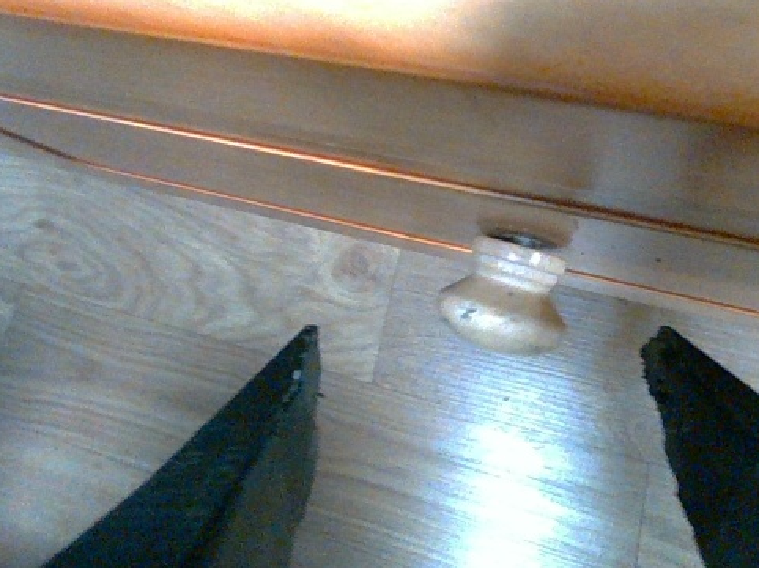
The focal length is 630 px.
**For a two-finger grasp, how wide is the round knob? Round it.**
2 centimetres or so.

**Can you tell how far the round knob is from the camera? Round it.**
The round knob sits about 11 centimetres away.

